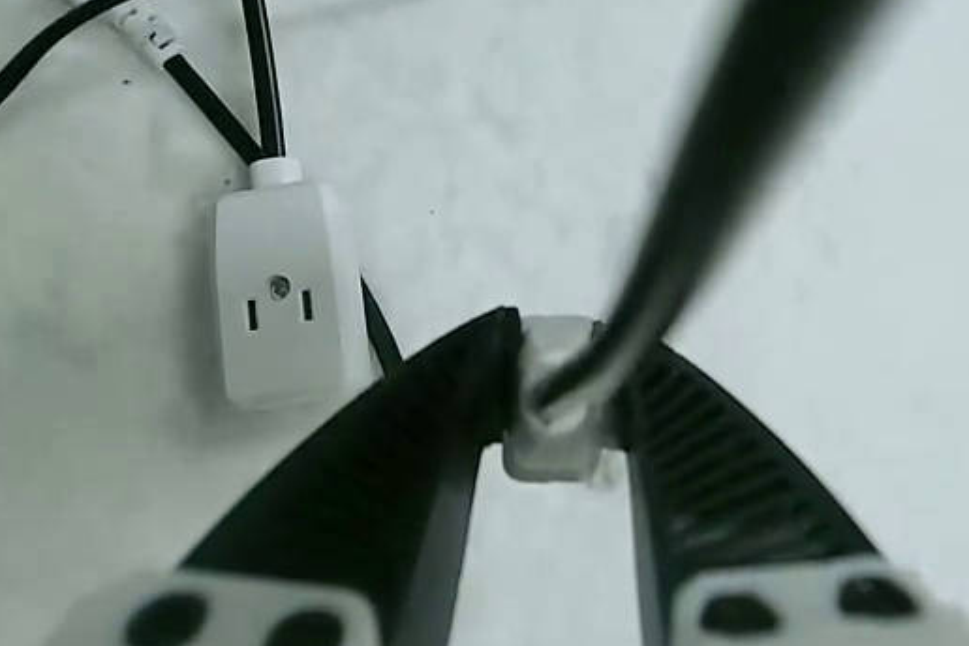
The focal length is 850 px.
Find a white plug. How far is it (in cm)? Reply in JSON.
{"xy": [288, 278], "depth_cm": 18.9}
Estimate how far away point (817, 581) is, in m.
0.080
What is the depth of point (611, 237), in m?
0.225
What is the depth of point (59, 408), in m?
0.194
